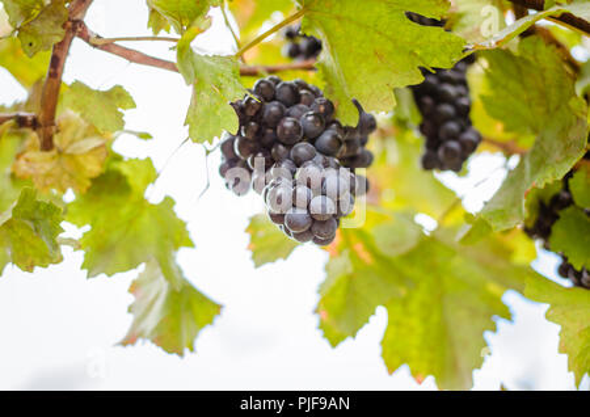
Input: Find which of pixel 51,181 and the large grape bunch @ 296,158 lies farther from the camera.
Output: Pixel 51,181
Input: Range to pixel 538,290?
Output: 0.562 metres
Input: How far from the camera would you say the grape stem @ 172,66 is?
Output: 0.537 metres
